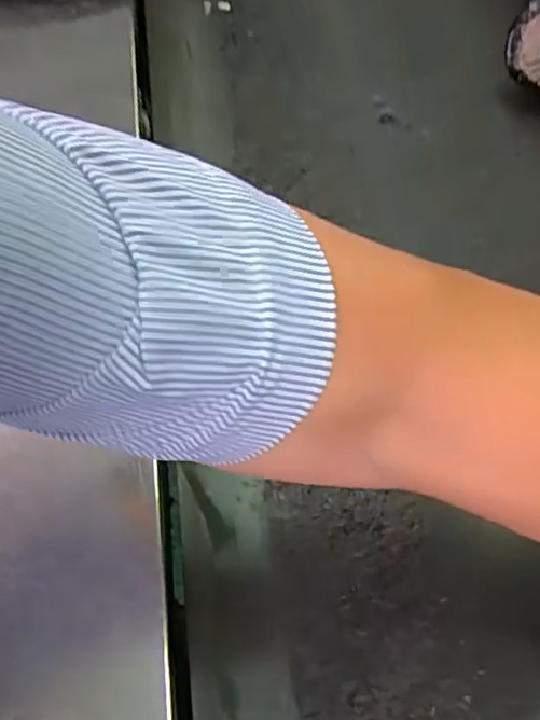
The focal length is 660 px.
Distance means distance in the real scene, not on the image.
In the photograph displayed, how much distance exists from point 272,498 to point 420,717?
5.53 inches

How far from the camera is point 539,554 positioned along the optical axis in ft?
1.053

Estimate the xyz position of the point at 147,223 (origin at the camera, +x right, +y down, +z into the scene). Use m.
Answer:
(-0.034, -0.035, 0.214)

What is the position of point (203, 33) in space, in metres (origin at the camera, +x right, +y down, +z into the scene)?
(-0.057, -0.291, 0.743)

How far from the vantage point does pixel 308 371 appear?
0.210 m

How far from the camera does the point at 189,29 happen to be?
2.462 ft

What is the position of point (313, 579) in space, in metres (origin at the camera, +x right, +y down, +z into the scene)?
(0.023, 0.116, 0.324)

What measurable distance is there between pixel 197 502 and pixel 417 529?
12.1 centimetres

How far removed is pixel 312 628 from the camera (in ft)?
1.000

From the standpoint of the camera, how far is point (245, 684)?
0.939 ft

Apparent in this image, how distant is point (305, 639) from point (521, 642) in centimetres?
10.9

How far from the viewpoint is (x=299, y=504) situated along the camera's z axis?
0.354m

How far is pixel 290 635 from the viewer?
0.303 meters

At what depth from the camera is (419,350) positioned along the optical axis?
0.207 m

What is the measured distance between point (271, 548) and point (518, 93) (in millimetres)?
431

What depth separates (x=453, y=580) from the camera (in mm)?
318
